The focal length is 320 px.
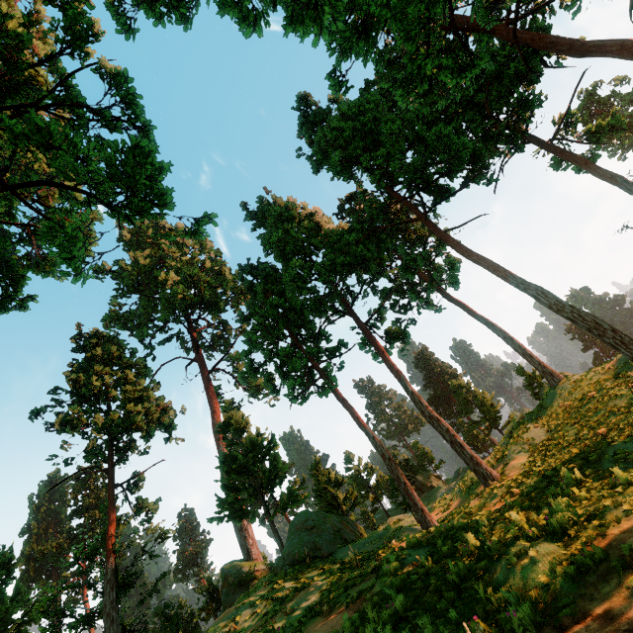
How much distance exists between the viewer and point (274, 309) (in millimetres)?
21672

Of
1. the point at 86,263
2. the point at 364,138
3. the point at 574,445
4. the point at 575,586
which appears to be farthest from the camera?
the point at 364,138

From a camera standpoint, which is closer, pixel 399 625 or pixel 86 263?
pixel 399 625

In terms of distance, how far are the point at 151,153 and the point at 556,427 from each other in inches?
907

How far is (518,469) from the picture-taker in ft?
50.3

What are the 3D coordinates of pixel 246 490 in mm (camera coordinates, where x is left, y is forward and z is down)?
(5604, 25438, 13951)

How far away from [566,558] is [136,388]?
31.6 m

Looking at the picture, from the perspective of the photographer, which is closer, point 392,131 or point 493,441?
point 392,131

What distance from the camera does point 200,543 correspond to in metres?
61.4

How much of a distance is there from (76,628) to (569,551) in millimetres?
30405

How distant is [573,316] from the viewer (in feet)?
47.1

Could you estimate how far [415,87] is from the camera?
35.4ft

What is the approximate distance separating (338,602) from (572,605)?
26.7 ft

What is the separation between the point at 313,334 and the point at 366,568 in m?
15.3

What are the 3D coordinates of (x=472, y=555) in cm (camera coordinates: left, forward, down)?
(-392, 797, 601)

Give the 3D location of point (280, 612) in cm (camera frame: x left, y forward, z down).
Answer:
(138, 1208, 1130)

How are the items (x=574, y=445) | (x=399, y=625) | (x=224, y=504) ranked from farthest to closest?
1. (x=224, y=504)
2. (x=574, y=445)
3. (x=399, y=625)

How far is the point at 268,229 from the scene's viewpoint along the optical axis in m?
30.2

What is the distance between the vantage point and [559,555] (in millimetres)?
6277

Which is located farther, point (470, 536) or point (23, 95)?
point (23, 95)

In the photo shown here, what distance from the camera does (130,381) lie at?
29703 mm

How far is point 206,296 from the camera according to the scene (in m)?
38.4

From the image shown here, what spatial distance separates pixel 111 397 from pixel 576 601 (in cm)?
3196
